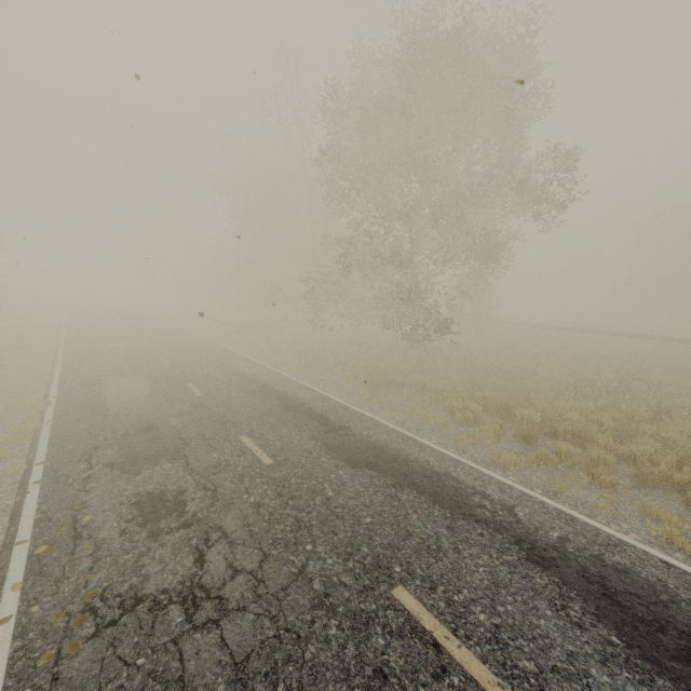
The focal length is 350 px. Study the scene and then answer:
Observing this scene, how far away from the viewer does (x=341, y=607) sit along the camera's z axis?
12.6ft

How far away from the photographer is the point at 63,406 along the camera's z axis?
382 inches

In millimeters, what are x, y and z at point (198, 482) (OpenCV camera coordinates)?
(-2628, 2435, 6160)

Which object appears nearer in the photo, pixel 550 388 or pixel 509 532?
pixel 509 532

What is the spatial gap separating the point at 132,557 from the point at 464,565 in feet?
14.2

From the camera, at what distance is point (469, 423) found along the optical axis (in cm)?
991

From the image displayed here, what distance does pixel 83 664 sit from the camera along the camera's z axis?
328 cm

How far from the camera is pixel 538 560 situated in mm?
4652

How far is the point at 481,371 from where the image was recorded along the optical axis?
51.3 feet

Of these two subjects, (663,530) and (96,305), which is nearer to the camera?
(663,530)

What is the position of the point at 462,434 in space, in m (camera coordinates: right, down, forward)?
(3.10, 2.35, 9.13)

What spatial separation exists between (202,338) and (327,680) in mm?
20878

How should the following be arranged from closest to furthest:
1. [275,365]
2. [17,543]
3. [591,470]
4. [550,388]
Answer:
[17,543]
[591,470]
[550,388]
[275,365]

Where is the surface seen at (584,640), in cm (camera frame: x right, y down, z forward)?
(248, 306, 358)

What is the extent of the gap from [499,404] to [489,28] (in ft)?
58.2

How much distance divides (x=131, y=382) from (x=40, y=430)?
3.62m

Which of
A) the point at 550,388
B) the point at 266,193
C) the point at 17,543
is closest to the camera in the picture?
the point at 17,543

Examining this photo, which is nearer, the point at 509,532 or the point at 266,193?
the point at 509,532

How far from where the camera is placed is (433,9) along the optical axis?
576 inches
